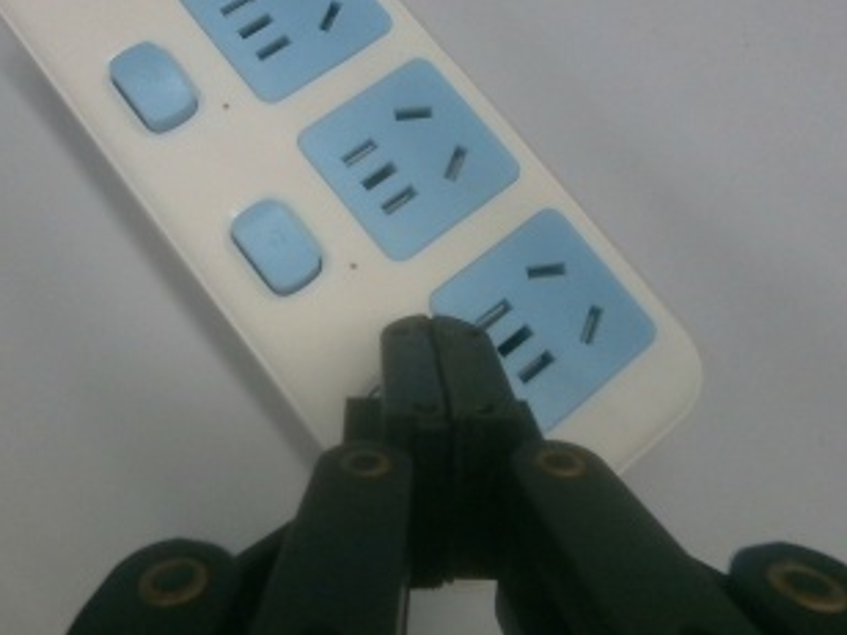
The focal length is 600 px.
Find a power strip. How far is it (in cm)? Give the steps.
Pixel: (353, 202)
Opposite edges: (218, 307), (478, 91)
Apparent span = sqrt((478 - 218)**2 + (307 - 91)**2) = 338 px
Real span ~ 7.0 cm
Depth = focal length * real span / apparent span = 600 * 7.0 / 338 = 12.4 cm
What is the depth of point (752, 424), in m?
0.15
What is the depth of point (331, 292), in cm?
11.4
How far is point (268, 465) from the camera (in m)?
0.14
